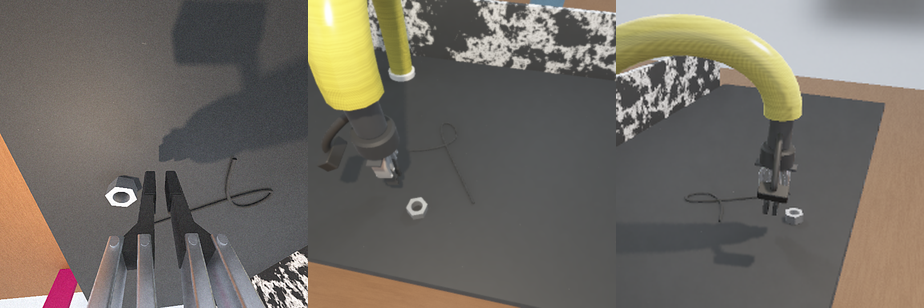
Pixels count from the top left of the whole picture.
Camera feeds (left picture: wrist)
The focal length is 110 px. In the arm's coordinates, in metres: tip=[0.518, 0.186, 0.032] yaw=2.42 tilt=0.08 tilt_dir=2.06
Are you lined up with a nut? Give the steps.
Nut: at (121, 196)
Spot straight below the gripper: (155, 157)
Offset right in the image: about -0.053 m
Offset up in the image: about -0.064 m
Image right, in the arm's axes = (cos(yaw), sin(yaw)) = (cos(2.42), sin(2.42)) = (-0.751, 0.661)
Image up, in the arm's axes = (-sin(yaw), cos(yaw)) = (-0.661, -0.751)
Move = offset right * image right + offset up * image up = -0.053 * (-0.751, 0.661) + (-0.064) * (-0.661, -0.751) = (0.082, 0.013) m
Goal = tip + move = (0.518, 0.186) + (0.082, 0.013) = (0.600, 0.199) m
Distance to move = sqrt(0.082^2 + 0.013^2) = 0.083 m
Lined up (within 0.02 m)? 0.083 >= 0.02, so no
